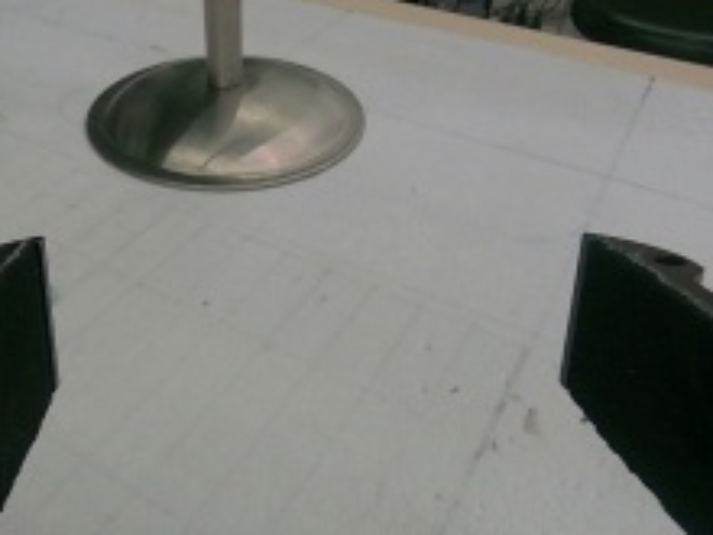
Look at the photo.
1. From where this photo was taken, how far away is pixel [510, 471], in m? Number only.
0.22
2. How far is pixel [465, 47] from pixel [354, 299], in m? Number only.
0.26
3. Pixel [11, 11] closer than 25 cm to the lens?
no
